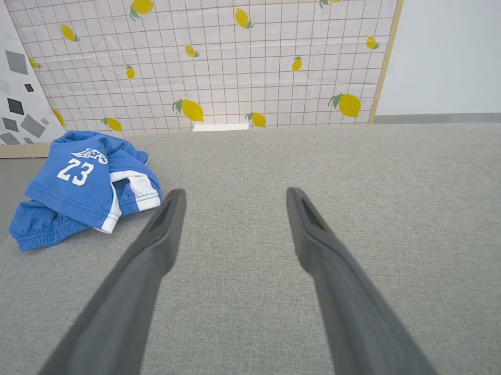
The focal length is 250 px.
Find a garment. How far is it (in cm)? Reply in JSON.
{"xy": [93, 186], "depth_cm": 29.0}
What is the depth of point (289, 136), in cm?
44.9
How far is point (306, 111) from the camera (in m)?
0.95
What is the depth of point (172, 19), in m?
0.80
